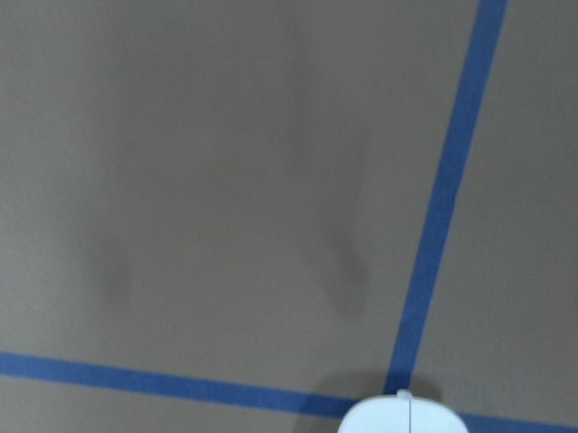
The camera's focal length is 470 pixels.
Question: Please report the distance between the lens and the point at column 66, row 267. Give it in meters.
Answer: Approximately 0.182 meters

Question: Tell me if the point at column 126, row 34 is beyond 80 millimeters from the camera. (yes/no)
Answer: Yes

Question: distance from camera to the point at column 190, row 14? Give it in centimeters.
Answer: Approximately 16.3 centimeters

